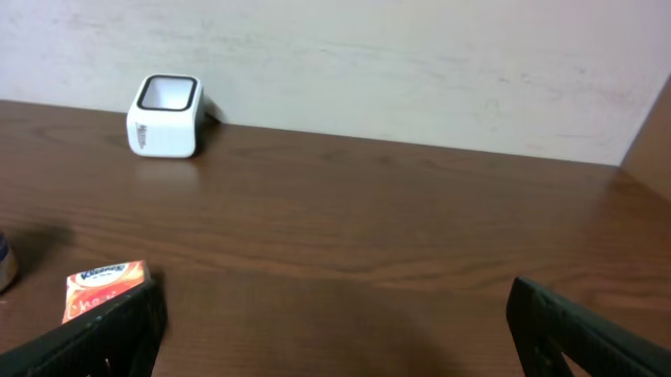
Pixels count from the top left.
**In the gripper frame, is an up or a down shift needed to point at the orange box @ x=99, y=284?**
down

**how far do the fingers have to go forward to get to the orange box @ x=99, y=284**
~123mm

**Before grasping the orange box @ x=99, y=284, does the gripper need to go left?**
yes

